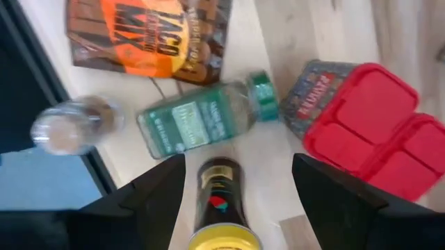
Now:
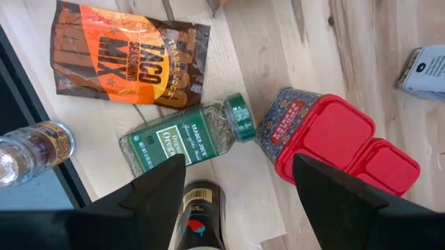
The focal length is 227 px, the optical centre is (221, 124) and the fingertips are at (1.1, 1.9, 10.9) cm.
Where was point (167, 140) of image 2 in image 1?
[184, 118]
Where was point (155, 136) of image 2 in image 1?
[171, 113]
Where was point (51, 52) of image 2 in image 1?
[66, 19]
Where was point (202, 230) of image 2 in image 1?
[225, 206]
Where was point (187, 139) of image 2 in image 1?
[205, 117]
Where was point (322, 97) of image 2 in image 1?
[360, 66]
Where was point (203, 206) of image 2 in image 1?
[224, 183]
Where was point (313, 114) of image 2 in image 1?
[349, 85]
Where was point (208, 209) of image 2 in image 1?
[229, 186]
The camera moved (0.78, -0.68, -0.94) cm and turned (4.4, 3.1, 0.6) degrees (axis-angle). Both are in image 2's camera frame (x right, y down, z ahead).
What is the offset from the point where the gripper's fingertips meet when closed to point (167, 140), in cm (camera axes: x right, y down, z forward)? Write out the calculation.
Same point in image 1: (184, 118)
Lens distortion: small
Corrected for the turn = (184, 118) rotated by (-4.4, -3.1, -0.6) degrees = (171, 136)
Shift in x = 171 − 167 = 4 px, too small to triangulate
Estimated depth ≈ 17.9 cm
Right of the camera = (x − centre x) × depth / focal length = (167 − 221) × 17.9 / 227 = -4.3 cm
Down from the camera = (y − centre y) × depth / focal length = (140 − 124) × 17.9 / 227 = 1.3 cm
Offset = (right, down, depth) − fingertips = (-4.3, 1.3, 17.9) − (1.1, 1.9, 10.9) = (-5.4, -0.6, 7.0) cm
Between the fingers? no
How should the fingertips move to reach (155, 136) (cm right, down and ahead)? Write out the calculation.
Same point in image 1: (171, 113)
Lens distortion: small
Corrected for the turn = (171, 113) rotated by (-4.4, -3.1, -0.6) degrees = (158, 131)
Shift in y = 131 − 136 = -5 px, too small to triangulate
Estimated depth ≈ 17.7 cm
Right of the camera = (x − centre x) × depth / focal length = (155 − 221) × 17.7 / 227 = -5.1 cm
Down from the camera = (y − centre y) × depth / focal length = (136 − 124) × 17.7 / 227 = 0.9 cm
Offset = (right, down, depth) − fingertips = (-5.1, 0.9, 17.7) − (1.1, 1.9, 10.9) = (-6.2, -1.0, 6.8) cm
Between the fingers? no
